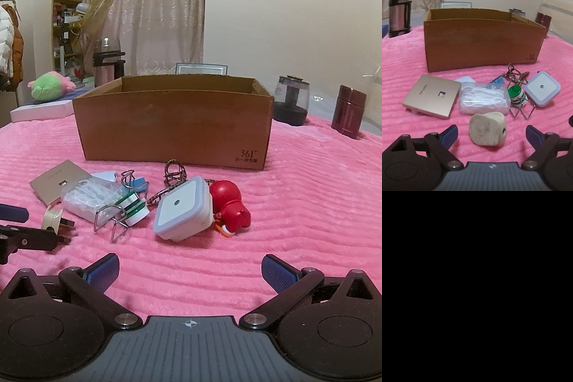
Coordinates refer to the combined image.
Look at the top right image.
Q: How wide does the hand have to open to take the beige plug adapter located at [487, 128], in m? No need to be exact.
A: 0.05 metres
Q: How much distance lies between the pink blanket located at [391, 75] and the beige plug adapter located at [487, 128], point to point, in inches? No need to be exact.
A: 11 inches
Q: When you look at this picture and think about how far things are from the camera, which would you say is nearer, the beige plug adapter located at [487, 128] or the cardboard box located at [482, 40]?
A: The beige plug adapter
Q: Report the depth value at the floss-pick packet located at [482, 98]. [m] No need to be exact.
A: 0.22 metres
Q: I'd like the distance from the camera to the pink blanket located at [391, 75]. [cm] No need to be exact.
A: 25 centimetres
